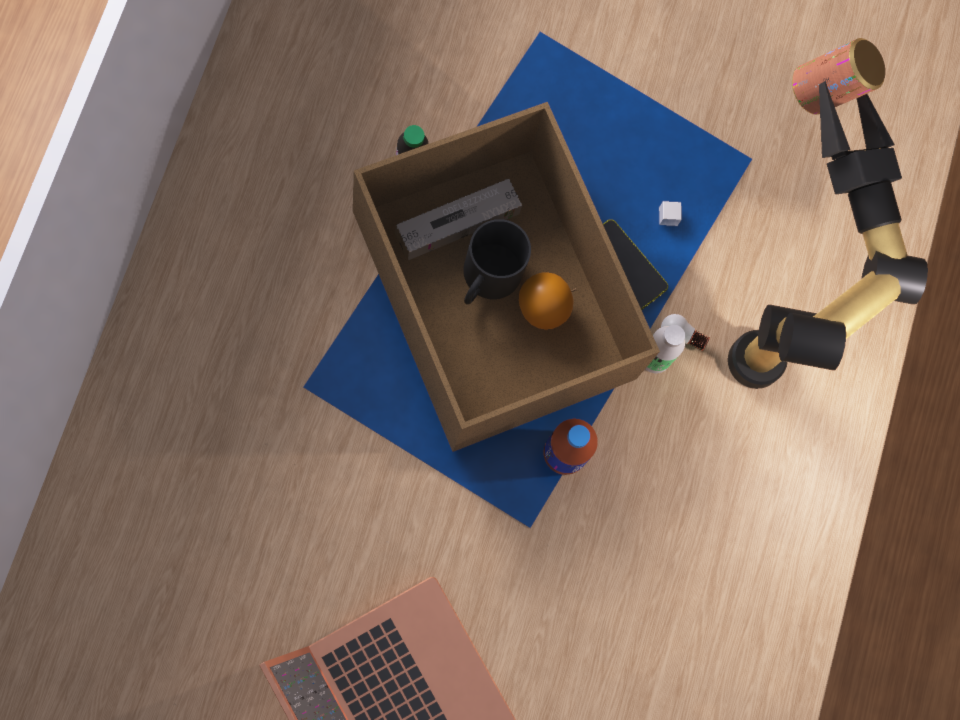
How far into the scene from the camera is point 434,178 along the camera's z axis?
2.26m

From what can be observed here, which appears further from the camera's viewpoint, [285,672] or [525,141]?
[525,141]

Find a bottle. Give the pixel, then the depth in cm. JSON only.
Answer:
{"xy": [667, 347], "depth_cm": 215.5}

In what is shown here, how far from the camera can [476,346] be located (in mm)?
2243

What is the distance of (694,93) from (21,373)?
1.14m

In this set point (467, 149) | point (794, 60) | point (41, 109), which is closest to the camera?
point (467, 149)

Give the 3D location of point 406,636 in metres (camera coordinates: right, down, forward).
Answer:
(-0.104, 0.392, 2.124)

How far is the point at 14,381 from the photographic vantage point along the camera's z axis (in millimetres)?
1838

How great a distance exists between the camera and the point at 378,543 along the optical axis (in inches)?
85.20

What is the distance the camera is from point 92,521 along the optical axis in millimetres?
2134

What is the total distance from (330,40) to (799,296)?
83.1 centimetres

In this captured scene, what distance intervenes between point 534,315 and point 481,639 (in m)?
0.47

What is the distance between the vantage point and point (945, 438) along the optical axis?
3.13 metres

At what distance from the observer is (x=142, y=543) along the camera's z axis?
213.3 cm

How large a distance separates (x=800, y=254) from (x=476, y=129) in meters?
0.56

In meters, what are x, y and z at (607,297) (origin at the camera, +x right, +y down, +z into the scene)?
(0.188, -0.092, 2.215)

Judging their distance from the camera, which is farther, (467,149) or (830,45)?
(830,45)

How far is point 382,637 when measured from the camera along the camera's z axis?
2121 mm
